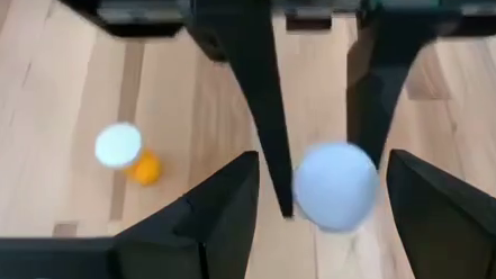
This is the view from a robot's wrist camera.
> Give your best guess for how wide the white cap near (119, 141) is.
I'd say 0.026 m.
